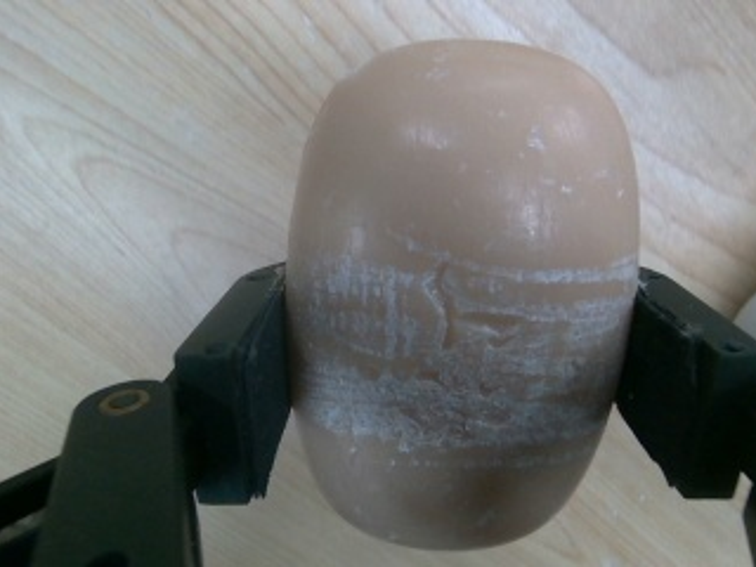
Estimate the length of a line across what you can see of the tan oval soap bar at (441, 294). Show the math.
Physical size ≈ 5.5 cm
Opposite edges: (287, 294), (631, 294)
Size in pixels = 631 - 287 = 344 px
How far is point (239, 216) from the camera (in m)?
0.14
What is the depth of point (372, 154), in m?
0.07
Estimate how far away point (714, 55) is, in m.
0.13
